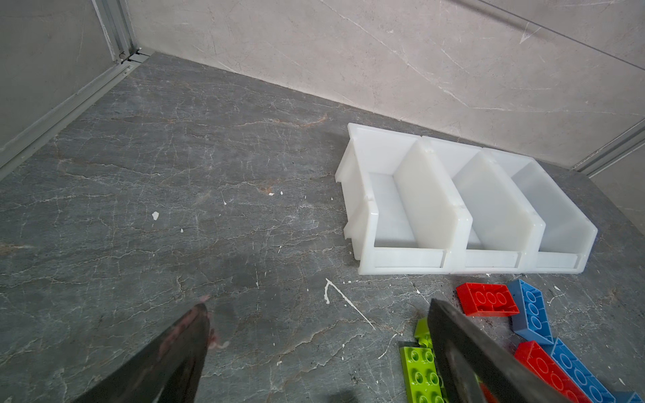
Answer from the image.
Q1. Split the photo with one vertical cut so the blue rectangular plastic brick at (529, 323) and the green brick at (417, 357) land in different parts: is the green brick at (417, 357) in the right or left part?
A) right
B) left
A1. B

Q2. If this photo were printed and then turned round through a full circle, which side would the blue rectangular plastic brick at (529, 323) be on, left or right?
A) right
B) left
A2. A

